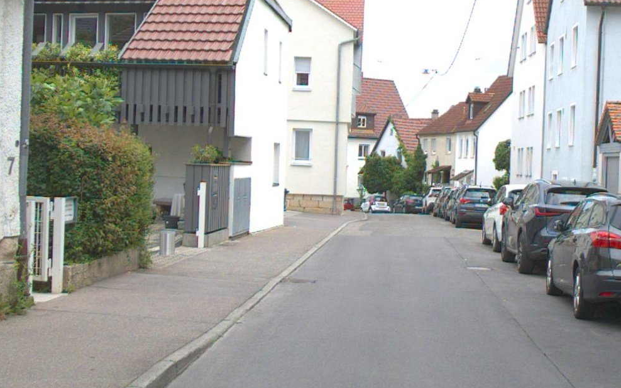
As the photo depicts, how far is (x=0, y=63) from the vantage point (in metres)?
9.86

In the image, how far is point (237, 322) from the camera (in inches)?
426

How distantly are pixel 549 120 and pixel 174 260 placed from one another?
91.4 feet

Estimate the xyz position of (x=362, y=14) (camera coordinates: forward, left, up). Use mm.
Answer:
(48593, -2512, 8234)

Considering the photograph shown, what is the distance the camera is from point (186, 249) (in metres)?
20.2

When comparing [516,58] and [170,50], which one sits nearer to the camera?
[170,50]

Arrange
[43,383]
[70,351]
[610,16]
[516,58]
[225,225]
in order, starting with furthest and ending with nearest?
1. [516,58]
2. [610,16]
3. [225,225]
4. [70,351]
5. [43,383]

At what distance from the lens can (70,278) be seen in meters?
12.2

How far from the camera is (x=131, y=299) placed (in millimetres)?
12026

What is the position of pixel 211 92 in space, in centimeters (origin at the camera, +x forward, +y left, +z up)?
(2296, 222, 218)

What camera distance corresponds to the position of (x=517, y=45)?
175 feet

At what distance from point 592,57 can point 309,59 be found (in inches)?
519

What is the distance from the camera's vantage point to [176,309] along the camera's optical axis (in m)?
11.4

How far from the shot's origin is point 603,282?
11361 millimetres

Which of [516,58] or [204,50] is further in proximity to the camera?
[516,58]

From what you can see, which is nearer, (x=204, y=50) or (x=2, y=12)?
(x=2, y=12)

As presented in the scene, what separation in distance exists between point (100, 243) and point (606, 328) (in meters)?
6.34

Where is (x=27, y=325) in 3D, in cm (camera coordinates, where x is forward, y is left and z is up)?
(944, 257, -114)

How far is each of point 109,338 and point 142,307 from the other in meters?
2.37

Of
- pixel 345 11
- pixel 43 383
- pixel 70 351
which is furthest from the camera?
pixel 345 11

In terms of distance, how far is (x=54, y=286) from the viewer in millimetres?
12178

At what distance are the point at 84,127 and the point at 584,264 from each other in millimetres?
6598

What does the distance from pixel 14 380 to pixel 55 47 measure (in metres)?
18.7
